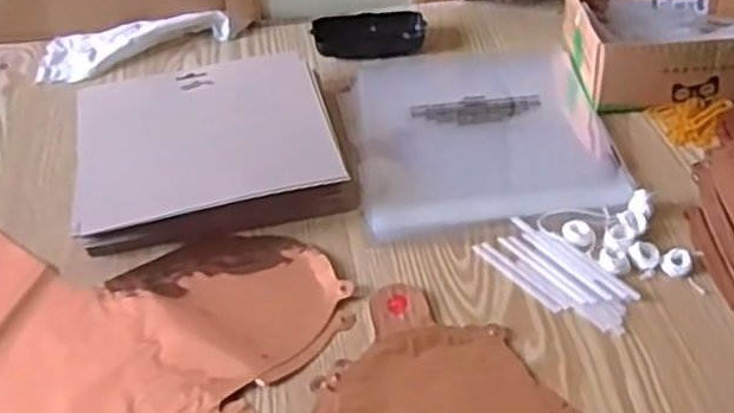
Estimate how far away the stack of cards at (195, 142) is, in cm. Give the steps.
Edge pixels: (71, 215), (347, 165)
Physical size ≈ 22.5 cm
Size in pixels = √((347 - 71)² + (215 - 165)²) = 280 px
Focal length ≈ 820 px
Distance = focal length · physical size / size in pixels = 820 · 22.5 / 280 = 65.9 cm
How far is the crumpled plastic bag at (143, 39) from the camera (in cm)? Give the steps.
Edge pixels: (37, 66), (232, 26)
Physical size ≈ 19.6 cm
Size in pixels = √((232 - 37)² + (66 - 26)²) = 199 px
Distance = focal length · physical size / size in pixels = 820 · 19.6 / 199 = 80.8 cm
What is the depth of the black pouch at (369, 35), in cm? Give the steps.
Edge pixels: (312, 37), (427, 28)
Physical size ≈ 11.4 cm
Size in pixels = √((427 - 312)² + (37 - 28)²) = 115 px
Distance = focal length · physical size / size in pixels = 820 · 11.4 / 115 = 81.3 cm
